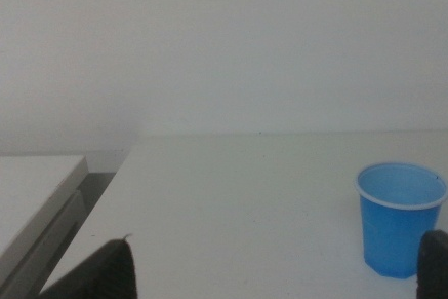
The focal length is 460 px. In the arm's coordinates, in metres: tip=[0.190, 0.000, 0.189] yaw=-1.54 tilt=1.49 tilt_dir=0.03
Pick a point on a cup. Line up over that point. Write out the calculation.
Cup: pixel (403, 190)
Spot straight below the gripper: below the image
Gap right in the image ≈ 0.113 m
Gap up in the image ≈ 0.242 m
Image right, in the arm's axes = (cos(yaw), sin(yaw)) = (cos(-1.54), sin(-1.54)) = (0.031, -1.000)
Image up, in the arm's axes = (-sin(yaw), cos(yaw)) = (1.000, 0.031)
Move = gap right × image right + gap up × image up = 0.113 × (0.031, -1.000) + 0.242 × (1.000, 0.031) = (0.246, -0.105) m
Goal = tip + move = (0.190, 0.000) + (0.246, -0.105) = (0.436, -0.105) m
Distance to move = √(0.246² + (-0.105)²) = 0.267 m
Lined up to begin with (within 0.02 m)? 0.267 ≥ 0.02, so no
